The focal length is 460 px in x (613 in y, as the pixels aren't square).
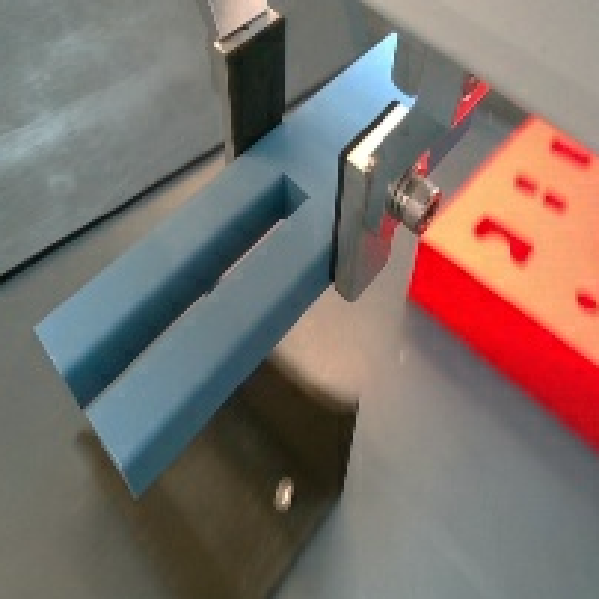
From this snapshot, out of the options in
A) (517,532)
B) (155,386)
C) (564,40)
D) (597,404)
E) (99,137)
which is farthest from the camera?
(99,137)

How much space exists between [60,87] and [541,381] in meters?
0.437

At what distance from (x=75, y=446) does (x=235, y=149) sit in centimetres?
22.3

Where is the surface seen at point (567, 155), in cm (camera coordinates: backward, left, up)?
(-42.9, -24.5, 9.9)

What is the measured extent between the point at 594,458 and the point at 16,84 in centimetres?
50.2

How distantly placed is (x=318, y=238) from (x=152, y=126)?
371 millimetres

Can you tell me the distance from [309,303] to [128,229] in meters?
0.328

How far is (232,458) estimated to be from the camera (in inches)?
11.53

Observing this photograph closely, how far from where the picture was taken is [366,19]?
2.092ft

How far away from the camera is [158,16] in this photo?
0.470 m

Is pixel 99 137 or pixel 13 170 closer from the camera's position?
pixel 13 170

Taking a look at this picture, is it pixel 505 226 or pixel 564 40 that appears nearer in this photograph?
pixel 564 40

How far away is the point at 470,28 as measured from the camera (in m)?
0.068

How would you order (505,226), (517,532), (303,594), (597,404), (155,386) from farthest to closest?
(505,226) → (597,404) → (517,532) → (303,594) → (155,386)

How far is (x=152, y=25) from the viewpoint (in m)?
0.465

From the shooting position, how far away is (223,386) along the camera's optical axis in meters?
0.120

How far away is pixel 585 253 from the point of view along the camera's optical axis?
0.354 meters

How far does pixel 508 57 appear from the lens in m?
0.066

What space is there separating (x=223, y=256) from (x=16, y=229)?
0.323 metres

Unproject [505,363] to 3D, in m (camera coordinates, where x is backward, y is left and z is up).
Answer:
(-0.345, -0.152, -0.035)

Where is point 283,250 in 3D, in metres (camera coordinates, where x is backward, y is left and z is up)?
(-0.133, 0.005, 0.011)

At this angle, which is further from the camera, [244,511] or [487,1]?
[244,511]

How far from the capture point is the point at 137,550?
0.870ft
